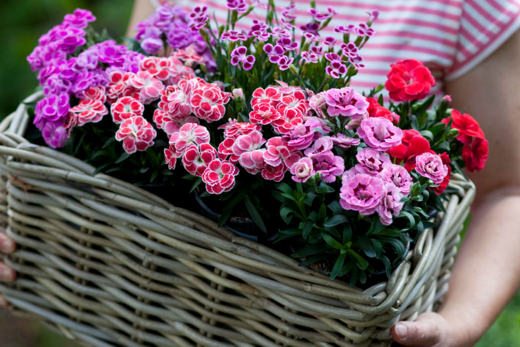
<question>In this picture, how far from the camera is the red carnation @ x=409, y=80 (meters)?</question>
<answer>0.657 meters</answer>
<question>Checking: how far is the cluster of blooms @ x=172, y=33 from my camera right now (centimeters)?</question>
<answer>75.4 centimeters</answer>
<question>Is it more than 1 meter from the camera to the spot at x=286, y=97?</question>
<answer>No</answer>
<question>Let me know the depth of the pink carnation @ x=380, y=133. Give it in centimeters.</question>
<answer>56.7 centimeters</answer>
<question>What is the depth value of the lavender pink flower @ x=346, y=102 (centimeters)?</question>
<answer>57.0 centimeters</answer>
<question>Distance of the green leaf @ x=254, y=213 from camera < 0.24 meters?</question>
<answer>No</answer>
